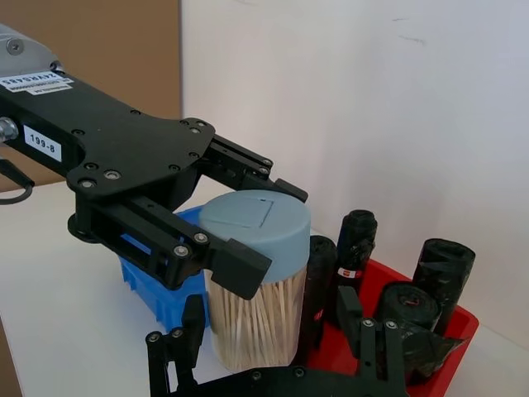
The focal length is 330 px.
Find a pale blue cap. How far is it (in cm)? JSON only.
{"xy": [269, 221], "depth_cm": 13.8}
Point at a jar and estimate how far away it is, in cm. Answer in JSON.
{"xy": [254, 331], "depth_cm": 14.5}
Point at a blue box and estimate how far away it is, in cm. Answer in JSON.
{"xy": [166, 302], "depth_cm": 35.9}
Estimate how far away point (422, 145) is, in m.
0.458
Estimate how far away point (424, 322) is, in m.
0.233
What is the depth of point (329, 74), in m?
0.536
